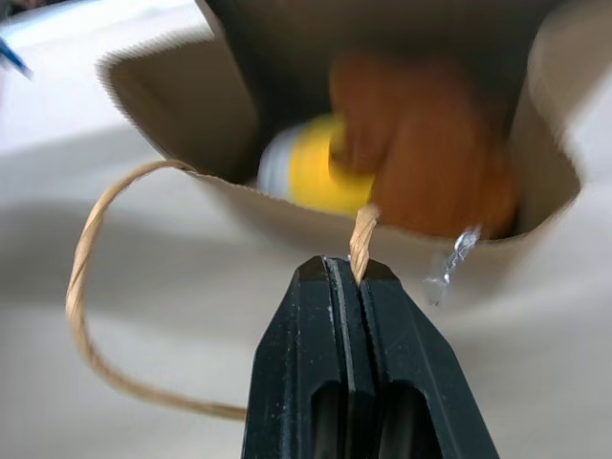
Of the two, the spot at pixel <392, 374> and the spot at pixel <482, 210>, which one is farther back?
The spot at pixel <482, 210>.
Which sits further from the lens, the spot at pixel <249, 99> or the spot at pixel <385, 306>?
The spot at pixel <249, 99>.
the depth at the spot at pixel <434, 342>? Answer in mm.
Around 63 millimeters.
